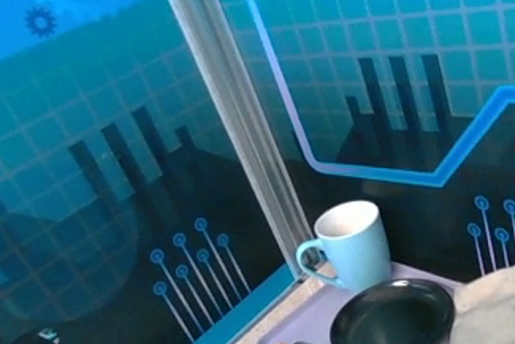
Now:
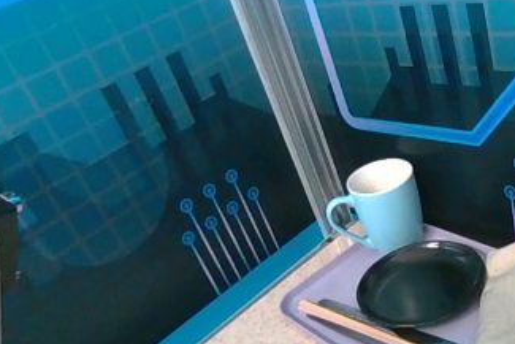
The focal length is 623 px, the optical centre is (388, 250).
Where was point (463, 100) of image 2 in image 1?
[423, 144]
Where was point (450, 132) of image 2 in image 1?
[413, 174]
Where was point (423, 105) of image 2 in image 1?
[386, 149]
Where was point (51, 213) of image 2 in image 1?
[21, 272]
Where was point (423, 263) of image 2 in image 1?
[393, 302]
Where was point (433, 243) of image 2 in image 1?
[402, 281]
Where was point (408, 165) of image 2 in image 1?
[373, 207]
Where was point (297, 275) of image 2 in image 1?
[269, 318]
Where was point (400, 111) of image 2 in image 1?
[363, 156]
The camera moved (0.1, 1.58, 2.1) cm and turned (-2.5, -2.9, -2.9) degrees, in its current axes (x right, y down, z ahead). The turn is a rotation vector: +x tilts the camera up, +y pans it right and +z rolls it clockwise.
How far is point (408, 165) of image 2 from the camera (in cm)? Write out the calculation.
Match in image 1: (373, 207)
Lens distortion: small
Corrected for the turn = (373, 207) rotated by (2.5, 2.9, 2.9) degrees = (407, 180)
Parallax in y = 180 − 165 = 15 px
Pixels from centre = 180 − 250 = -70 px
Depth = (focal length × move down − pixels from centre × move ahead) ÷ parallax = (623 × 1.58 − (-70) × 2.1) ÷ 15 = (984.34 − (-147)) ÷ 15 = 1131.34 ÷ 15 = 75.4 cm
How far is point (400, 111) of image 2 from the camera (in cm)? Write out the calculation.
Match in image 1: (363, 156)
Lens distortion: small
Corrected for the turn = (363, 156) rotated by (2.5, 2.9, 2.9) degrees = (400, 128)
Parallax in y = 128 − 111 = 17 px
Pixels from centre = 128 − 250 = -122 px
Depth = (focal length × move down − pixels from centre × move ahead) ÷ parallax = (623 × 1.58 − (-122) × 2.1) ÷ 17 = (984.34 − (-256.2)) ÷ 17 = 1240.54 ÷ 17 = 73.0 cm
